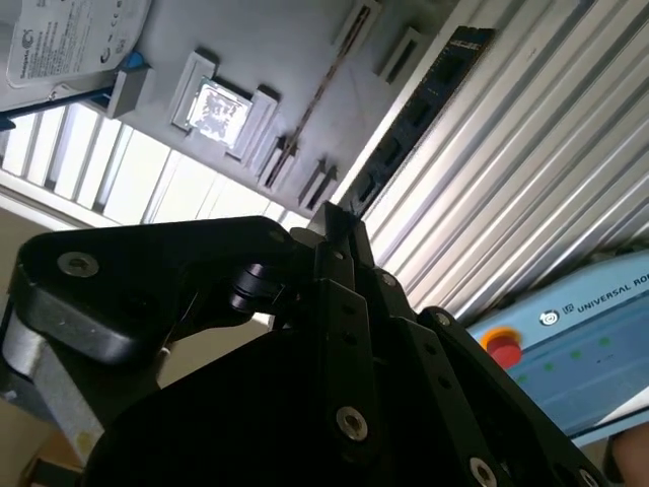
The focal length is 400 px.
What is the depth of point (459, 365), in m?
0.101
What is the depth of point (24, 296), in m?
0.066
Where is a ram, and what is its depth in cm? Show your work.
Location: (426, 113)
Edges: (348, 209), (477, 29)
Span in the image = sqrt((477 - 348)**2 + (209 - 29)**2) = 221 px
True span ~ 7.4 cm
Depth = focal length * true span / span in the image = 400 * 7.4 / 221 = 13.4 cm
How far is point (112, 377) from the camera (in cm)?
6.7
